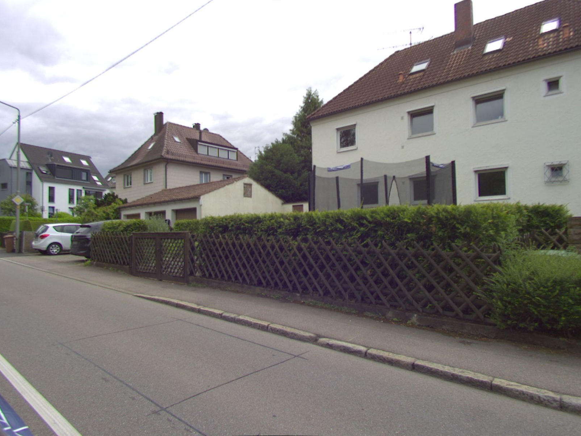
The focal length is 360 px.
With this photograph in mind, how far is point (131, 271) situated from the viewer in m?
11.3

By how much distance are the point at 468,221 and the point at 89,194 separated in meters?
63.7

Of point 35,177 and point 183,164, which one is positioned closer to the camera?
point 183,164

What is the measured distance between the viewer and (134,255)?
11260 millimetres

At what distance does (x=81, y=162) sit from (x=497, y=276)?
227ft

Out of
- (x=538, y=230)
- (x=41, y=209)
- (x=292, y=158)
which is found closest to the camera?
(x=538, y=230)

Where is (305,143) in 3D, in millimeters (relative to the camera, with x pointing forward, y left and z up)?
(25335, -1060, 5060)

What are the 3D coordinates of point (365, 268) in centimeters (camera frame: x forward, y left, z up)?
(601, -122, -81)

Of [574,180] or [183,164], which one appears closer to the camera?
[574,180]

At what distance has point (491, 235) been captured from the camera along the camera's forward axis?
17.1ft

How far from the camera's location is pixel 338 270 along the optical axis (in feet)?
21.9

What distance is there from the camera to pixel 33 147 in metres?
55.5

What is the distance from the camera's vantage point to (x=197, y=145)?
107 feet

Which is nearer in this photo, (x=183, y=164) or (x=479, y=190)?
(x=479, y=190)

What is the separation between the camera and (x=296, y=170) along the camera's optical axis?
23816mm

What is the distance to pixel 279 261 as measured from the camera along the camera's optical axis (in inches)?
303

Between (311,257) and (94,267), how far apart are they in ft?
30.3

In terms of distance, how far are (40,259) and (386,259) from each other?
15.8 meters

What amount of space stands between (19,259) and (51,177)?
44863 millimetres

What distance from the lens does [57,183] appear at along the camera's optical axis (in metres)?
53.3

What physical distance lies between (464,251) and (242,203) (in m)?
15.0

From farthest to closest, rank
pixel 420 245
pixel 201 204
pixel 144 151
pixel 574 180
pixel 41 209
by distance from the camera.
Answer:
pixel 41 209 → pixel 144 151 → pixel 201 204 → pixel 574 180 → pixel 420 245

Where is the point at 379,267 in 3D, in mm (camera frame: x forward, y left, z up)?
(6139, -1495, -817)
